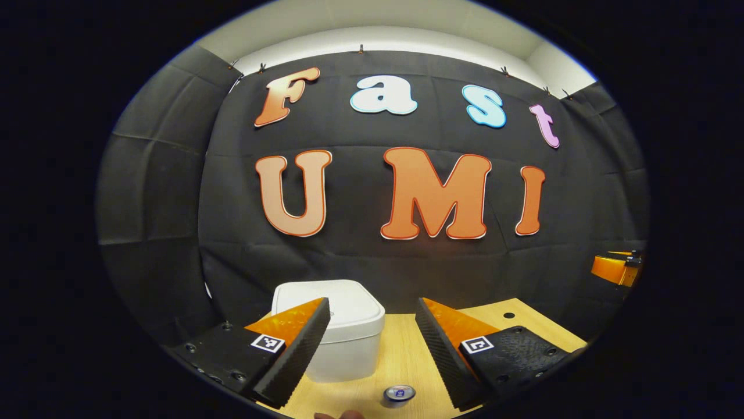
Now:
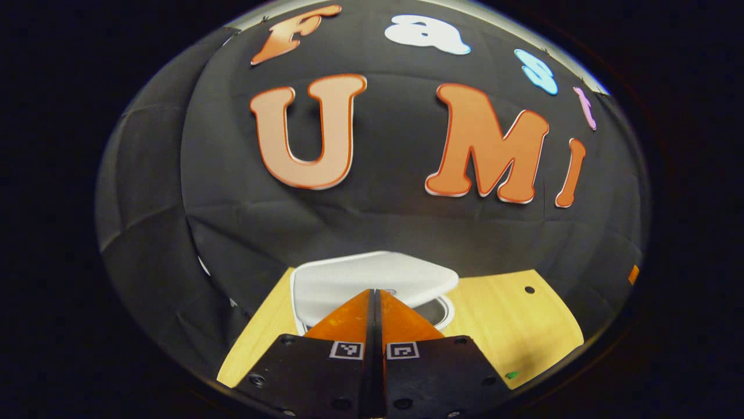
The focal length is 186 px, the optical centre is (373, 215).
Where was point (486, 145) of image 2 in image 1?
[428, 194]
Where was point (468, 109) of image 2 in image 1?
[409, 167]
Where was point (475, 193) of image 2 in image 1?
[426, 235]
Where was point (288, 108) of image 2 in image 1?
[282, 173]
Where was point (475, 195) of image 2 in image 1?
[426, 237]
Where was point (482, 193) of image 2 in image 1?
[431, 235]
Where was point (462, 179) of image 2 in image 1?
[410, 225]
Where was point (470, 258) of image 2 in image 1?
[439, 292]
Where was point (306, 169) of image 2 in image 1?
[294, 221]
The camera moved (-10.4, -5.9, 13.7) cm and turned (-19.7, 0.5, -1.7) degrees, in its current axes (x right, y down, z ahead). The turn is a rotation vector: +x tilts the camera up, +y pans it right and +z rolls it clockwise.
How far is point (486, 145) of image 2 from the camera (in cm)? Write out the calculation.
Match in image 1: (428, 194)
Lens distortion: too large to triangulate
Depth by eye ≈ 35.6 cm
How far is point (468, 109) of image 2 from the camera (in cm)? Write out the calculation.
Match in image 1: (409, 167)
Lens distortion: too large to triangulate
Depth by eye ≈ 31.8 cm
